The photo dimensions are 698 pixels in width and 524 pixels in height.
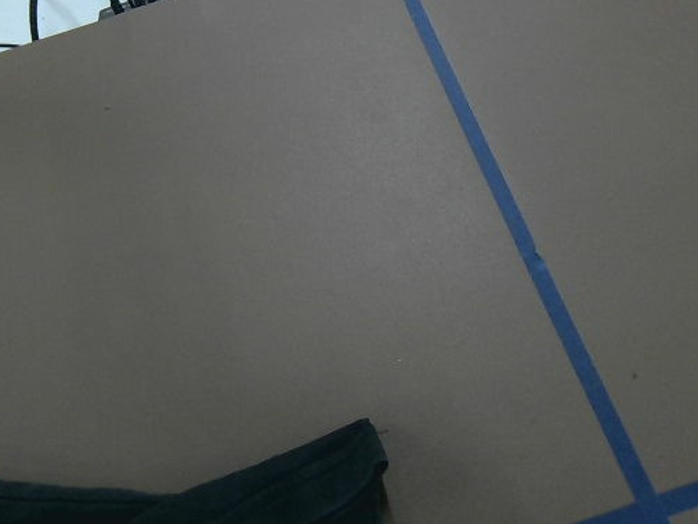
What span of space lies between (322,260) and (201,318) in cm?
7.5

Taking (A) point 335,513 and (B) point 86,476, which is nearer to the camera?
(A) point 335,513

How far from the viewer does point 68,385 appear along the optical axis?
34.8 centimetres

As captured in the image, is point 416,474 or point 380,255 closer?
point 416,474

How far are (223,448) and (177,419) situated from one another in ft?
0.096

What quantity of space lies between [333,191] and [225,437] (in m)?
0.150

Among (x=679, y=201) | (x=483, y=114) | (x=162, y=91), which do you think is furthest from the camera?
(x=162, y=91)

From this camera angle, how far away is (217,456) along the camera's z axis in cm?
32.7

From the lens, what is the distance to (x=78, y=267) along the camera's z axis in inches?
14.74

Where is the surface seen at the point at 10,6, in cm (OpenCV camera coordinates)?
(-33.2, -25.1, 60.9)

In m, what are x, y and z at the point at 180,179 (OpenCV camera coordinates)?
(-0.104, -0.051, 0.391)

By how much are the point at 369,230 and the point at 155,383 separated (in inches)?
5.67

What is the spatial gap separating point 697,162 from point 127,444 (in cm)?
34.6

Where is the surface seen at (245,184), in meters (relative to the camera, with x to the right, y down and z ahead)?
(-0.063, -0.047, 0.385)

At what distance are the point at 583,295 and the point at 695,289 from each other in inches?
2.21

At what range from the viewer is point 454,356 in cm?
33.3

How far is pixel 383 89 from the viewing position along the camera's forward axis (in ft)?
1.318

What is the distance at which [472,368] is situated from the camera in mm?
330

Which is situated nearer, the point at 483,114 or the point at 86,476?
the point at 86,476

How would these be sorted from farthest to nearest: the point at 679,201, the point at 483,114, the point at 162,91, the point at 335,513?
the point at 162,91, the point at 483,114, the point at 679,201, the point at 335,513

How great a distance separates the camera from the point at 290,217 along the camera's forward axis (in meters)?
0.373

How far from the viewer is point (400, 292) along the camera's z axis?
34.9 centimetres

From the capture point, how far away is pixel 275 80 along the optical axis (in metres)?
0.413
